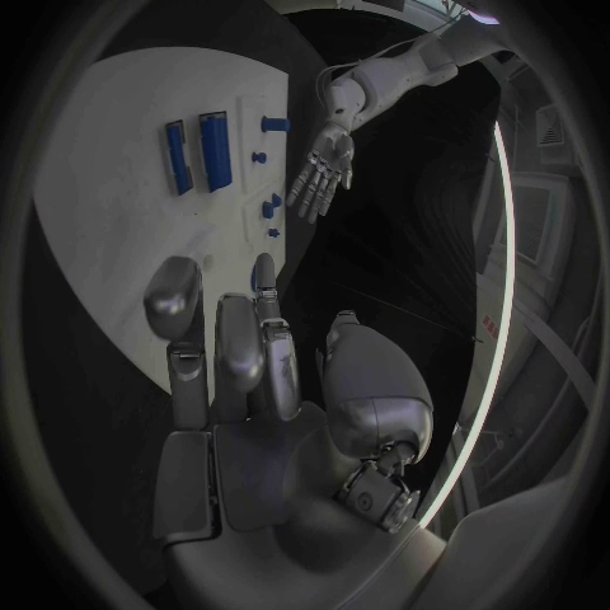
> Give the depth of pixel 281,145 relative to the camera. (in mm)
Maybe 287 millimetres.
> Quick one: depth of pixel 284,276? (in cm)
Close to 53.1 centimetres.
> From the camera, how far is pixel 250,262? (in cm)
That's 31.6 centimetres.
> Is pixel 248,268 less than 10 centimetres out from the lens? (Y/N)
N
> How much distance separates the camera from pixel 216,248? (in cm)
20.4 centimetres, roughly.
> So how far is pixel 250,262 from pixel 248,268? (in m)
Around 0.012 metres, point to point.
